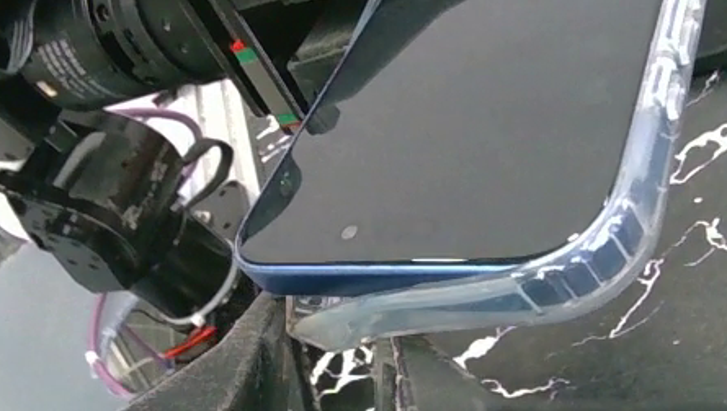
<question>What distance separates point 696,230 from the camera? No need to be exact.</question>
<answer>30 cm</answer>
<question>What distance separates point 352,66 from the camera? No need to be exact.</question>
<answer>15 cm</answer>
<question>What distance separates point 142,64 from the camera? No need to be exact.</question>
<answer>25 cm</answer>
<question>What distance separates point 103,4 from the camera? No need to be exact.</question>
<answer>24 cm</answer>
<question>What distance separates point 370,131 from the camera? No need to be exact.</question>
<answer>13 cm</answer>
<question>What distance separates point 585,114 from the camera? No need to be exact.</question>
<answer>10 cm</answer>
